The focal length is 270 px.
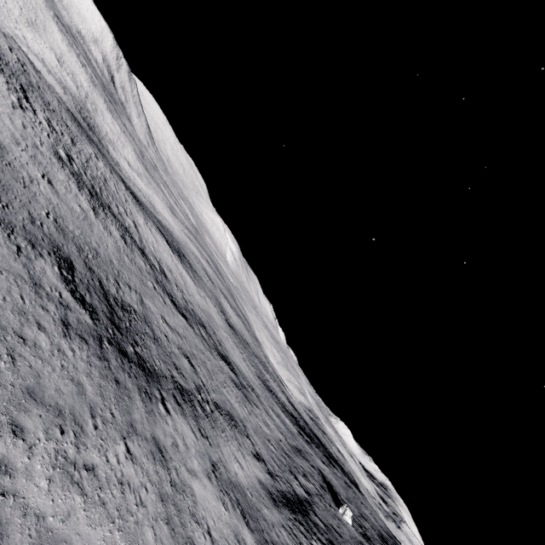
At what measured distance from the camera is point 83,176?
25.6 metres

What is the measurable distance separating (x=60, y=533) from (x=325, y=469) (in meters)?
42.9

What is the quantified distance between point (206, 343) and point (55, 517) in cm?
2345

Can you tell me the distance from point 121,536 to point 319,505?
967 inches

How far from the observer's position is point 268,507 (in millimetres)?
16906

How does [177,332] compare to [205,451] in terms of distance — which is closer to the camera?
[205,451]

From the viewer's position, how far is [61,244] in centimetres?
1520

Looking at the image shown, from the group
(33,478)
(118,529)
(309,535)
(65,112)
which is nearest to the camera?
(33,478)

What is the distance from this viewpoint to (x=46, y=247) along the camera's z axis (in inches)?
541

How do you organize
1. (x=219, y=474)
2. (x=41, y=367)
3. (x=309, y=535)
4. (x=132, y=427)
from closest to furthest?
1. (x=41, y=367)
2. (x=132, y=427)
3. (x=219, y=474)
4. (x=309, y=535)

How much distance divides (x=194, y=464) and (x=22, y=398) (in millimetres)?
8535

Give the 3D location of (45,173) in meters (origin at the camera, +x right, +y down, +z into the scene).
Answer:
(-15.55, -6.80, 18.67)

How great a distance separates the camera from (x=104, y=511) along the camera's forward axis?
7.76m

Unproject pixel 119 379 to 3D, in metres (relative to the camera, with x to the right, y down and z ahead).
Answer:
(-6.80, 4.75, 12.12)

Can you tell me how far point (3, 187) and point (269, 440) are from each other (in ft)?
92.3

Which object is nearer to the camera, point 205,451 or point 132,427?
point 132,427

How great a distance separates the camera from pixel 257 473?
750 inches

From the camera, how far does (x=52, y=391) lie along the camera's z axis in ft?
28.6

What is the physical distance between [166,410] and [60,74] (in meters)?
105

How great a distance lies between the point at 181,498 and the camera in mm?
10930

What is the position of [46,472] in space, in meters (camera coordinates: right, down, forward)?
(-5.86, 5.18, 7.06)

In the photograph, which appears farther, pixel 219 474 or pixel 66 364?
pixel 219 474

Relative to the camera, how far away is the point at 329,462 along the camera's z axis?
159 ft
